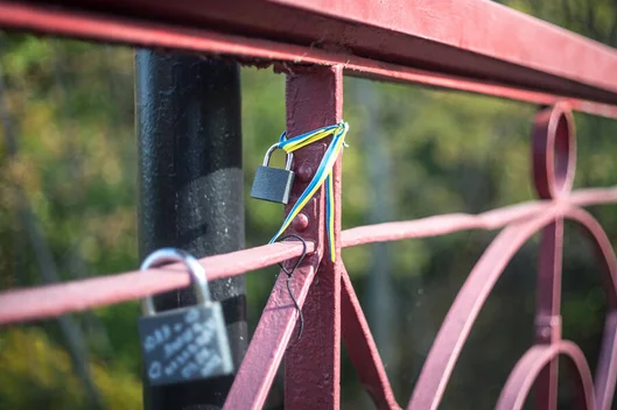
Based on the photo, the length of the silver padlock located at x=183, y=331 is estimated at 9.2 centimetres.
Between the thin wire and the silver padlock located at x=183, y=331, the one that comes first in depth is the silver padlock.
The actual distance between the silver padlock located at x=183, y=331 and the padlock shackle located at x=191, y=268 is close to 4.7 centimetres.
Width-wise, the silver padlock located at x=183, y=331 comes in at 6.0 centimetres.
